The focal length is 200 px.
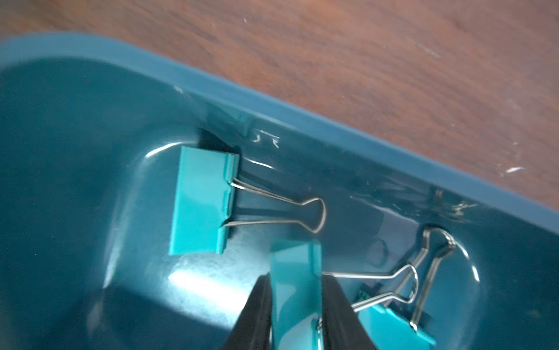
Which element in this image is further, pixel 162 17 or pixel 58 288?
pixel 162 17

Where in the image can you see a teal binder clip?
(296, 273)

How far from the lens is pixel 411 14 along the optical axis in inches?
4.83

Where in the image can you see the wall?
(125,105)

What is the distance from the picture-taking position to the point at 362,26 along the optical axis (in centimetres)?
12.1

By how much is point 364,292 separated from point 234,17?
176 millimetres

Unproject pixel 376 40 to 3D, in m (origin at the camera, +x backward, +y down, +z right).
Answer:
(-0.122, -0.079, 0.058)

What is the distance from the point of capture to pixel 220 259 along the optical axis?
11.8cm

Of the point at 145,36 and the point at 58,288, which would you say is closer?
the point at 58,288

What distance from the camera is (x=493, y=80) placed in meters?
0.127

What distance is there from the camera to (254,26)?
0.118m

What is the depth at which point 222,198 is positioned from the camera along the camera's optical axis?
0.107 metres

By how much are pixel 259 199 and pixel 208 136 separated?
0.045m

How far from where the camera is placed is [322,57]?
121 mm

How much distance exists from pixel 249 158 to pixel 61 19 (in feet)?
0.424

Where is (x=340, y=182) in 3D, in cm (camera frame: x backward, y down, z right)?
(-11.3, 0.4, 3.3)

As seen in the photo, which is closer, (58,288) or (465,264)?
(58,288)

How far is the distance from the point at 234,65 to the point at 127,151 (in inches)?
2.90

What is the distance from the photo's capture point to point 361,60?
12.2cm
